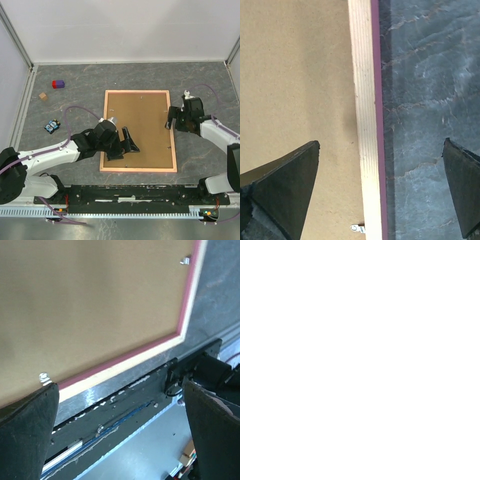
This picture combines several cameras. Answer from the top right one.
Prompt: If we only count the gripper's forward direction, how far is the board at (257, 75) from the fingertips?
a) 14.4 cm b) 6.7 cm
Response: b

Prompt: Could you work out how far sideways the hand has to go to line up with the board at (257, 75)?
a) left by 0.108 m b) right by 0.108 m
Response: a

